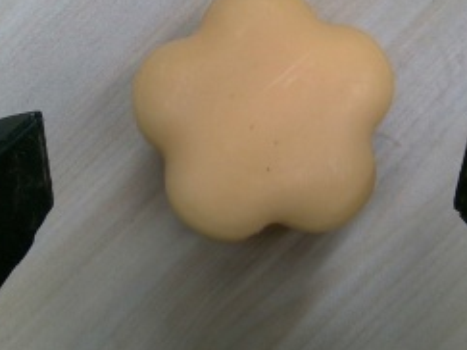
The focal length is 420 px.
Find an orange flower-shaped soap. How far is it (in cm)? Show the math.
Position in the image: (264, 110)
Edge pixels: (172, 202), (368, 36)
Size in the image = sqrt((368 - 172)^2 + (202 - 36)^2) = 257 px
Physical size: about 6.1 cm
Depth = focal length * physical size / size in the image = 420 * 6.1 / 257 = 10.0 cm
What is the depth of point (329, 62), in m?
0.10
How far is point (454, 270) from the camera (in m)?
0.13
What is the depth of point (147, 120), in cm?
9.9
